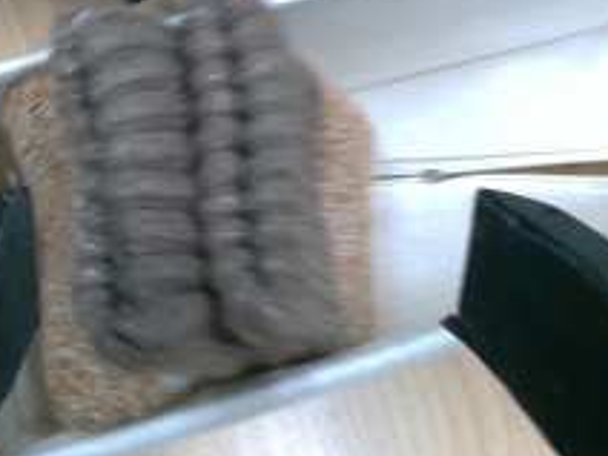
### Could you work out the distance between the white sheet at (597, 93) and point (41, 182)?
I'd say 26.9 cm.

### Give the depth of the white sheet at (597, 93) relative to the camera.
The camera is 32.0 cm from the white sheet at (597, 93).

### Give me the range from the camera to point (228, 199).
The camera is 12.8 cm from point (228, 199).

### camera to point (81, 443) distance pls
It's 13.8 cm away.

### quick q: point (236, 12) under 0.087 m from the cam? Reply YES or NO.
NO

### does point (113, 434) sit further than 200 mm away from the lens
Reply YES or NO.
NO

